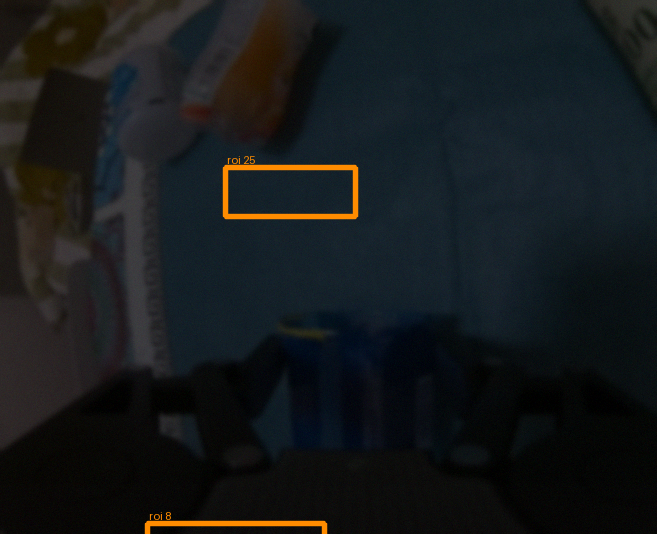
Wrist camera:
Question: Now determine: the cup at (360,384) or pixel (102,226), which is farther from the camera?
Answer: Pixel (102,226)

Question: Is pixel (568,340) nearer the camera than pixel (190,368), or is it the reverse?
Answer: Pixel (568,340)

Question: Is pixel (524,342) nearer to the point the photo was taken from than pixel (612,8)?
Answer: Nope

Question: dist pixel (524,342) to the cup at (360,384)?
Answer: Approx. 3.2 inches

